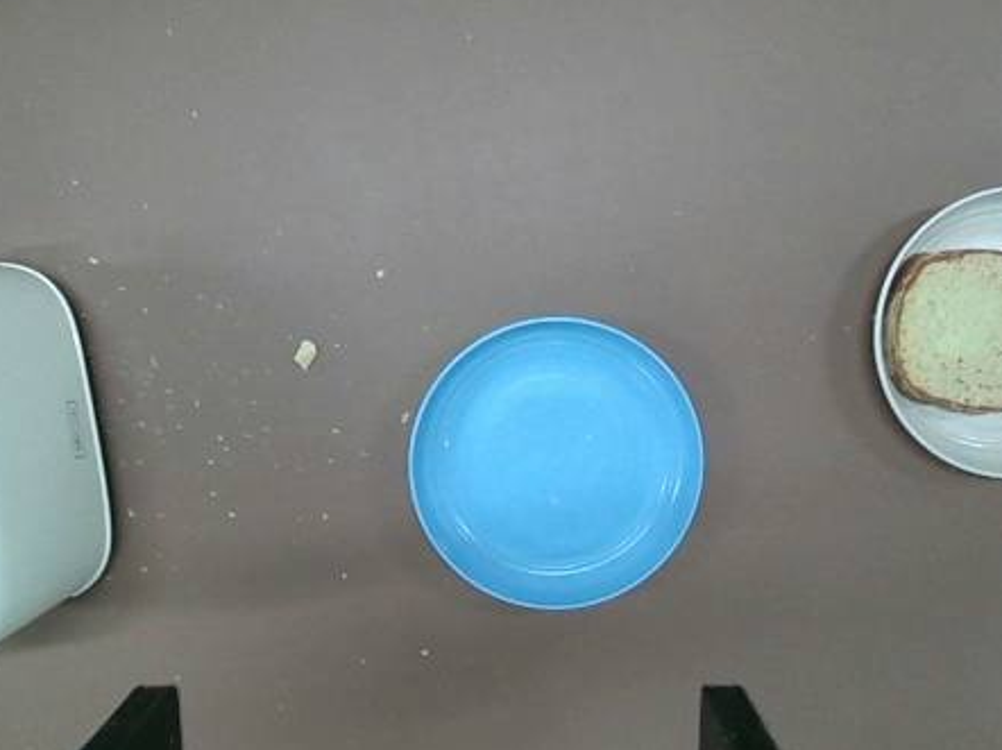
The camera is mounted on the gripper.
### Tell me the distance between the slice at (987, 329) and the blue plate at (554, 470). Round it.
31 cm

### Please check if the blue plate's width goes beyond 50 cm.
No.

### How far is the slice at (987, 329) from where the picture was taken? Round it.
Close to 59 cm.

